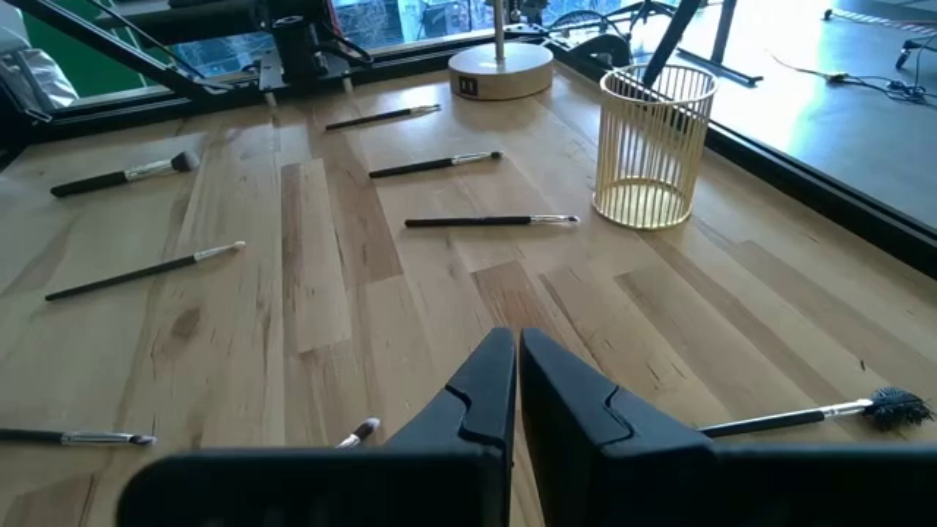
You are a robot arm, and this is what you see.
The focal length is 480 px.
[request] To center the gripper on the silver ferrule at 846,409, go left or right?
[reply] right
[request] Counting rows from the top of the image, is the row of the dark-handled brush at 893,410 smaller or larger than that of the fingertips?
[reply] larger
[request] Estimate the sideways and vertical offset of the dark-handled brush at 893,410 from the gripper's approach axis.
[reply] 19.3 centimetres right, 9.0 centimetres down
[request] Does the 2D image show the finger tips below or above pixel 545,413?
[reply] above
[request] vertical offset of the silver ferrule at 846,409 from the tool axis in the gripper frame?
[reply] 9.3 centimetres down
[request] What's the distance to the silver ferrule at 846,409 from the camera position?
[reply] 23.4 centimetres
